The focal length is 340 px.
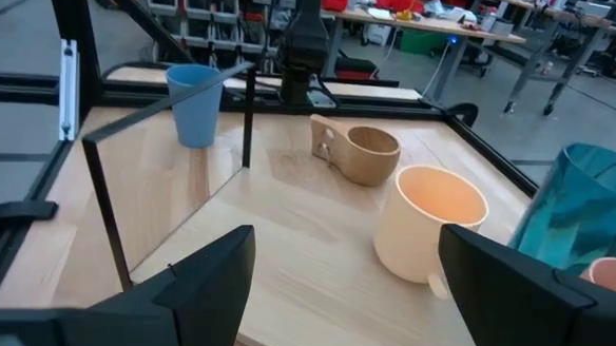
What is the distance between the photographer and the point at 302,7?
1.957 ft

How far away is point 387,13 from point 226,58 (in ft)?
3.700

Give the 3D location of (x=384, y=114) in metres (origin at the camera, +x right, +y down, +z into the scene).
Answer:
(0.166, -0.127, 0.739)

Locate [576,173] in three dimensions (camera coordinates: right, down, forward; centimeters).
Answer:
(19.5, 0.0, 24.2)

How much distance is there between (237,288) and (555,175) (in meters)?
0.278

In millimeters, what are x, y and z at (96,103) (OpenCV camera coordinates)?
(-354, -116, 576)

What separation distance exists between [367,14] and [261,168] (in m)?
2.034

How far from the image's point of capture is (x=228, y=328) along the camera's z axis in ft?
0.272

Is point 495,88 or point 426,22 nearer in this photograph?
point 426,22

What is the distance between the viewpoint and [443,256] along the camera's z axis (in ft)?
0.336

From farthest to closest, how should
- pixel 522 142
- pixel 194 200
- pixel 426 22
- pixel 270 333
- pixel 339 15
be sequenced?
pixel 522 142 → pixel 426 22 → pixel 339 15 → pixel 194 200 → pixel 270 333

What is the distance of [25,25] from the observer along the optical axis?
2990mm

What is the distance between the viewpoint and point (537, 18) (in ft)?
10.594

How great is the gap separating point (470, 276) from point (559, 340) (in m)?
0.027

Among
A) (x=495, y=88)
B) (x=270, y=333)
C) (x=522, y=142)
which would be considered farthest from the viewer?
(x=495, y=88)

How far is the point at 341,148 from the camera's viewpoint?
52.0 cm

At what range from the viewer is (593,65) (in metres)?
5.028

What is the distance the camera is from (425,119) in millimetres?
775

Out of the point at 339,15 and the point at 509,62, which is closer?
the point at 339,15

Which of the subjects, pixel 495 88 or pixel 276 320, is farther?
pixel 495 88

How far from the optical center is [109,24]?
127.67 inches

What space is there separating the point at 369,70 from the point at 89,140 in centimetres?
269.0

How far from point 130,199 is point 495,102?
3.889 metres
